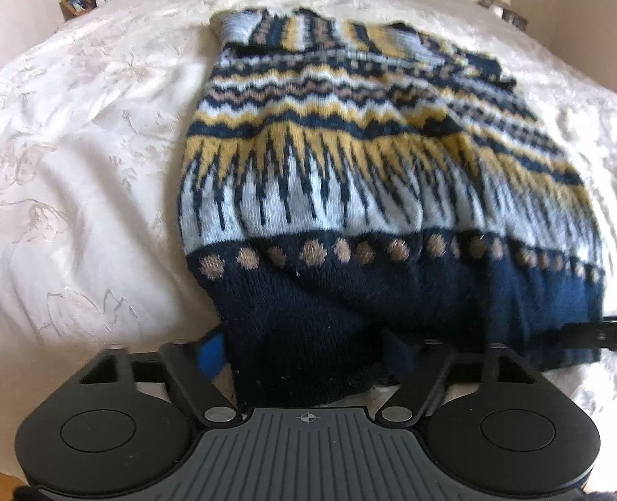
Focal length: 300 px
(1) Range to the patterned sweater seen at (371, 183), in cm? Answer in a sentence.
Solution: It's roughly 16.8 cm from the lens.
(2) Distance of the spot at pixel (178, 21) relative to the spot at pixel (135, 77), in cm? Tell me briefly.
Solution: About 22.7 cm, straight-line.
(3) I want to know how far the spot at pixel (155, 225) is from the patterned sweater seen at (371, 183). Report lengths in cm. Tell me briefly.
Solution: 12.0 cm or so.
(4) If you measured straight from the white bedspread seen at (90, 199) to the spot at pixel (72, 153) with a ruler, what would you get, in cm? Tell me briefly.
Solution: 6.9 cm
